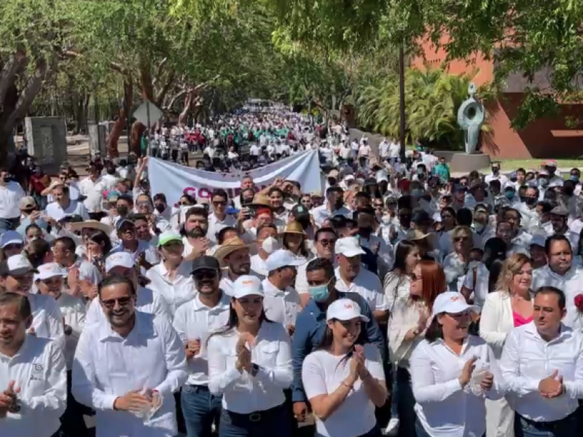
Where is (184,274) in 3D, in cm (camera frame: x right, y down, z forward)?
(-86, 45, 639)

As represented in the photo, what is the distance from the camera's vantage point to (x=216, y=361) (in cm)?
466

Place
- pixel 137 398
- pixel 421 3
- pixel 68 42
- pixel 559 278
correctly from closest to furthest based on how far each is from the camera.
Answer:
1. pixel 137 398
2. pixel 559 278
3. pixel 421 3
4. pixel 68 42

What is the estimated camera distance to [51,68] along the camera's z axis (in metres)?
22.5

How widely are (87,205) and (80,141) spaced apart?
53045mm

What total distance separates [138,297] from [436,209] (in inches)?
283

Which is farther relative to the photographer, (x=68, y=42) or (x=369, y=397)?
(x=68, y=42)

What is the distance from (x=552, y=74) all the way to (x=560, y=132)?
2392cm

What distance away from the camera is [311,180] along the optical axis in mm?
13820

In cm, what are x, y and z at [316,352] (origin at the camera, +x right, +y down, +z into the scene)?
(14, 73, 436)

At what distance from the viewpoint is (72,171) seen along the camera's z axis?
15297 millimetres

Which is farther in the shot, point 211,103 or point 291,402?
point 211,103

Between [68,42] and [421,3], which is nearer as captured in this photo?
[421,3]

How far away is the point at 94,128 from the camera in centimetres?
3562

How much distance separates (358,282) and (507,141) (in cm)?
2965

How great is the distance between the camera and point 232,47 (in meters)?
20.3

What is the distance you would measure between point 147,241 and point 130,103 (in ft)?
71.1

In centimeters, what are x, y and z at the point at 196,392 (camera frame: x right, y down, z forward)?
(-63, 116, 530)

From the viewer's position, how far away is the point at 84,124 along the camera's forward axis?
7856 centimetres

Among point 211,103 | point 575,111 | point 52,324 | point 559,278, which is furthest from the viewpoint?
point 211,103

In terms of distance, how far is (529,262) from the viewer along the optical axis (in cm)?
564

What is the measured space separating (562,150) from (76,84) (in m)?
20.5

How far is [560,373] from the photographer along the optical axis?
4613mm
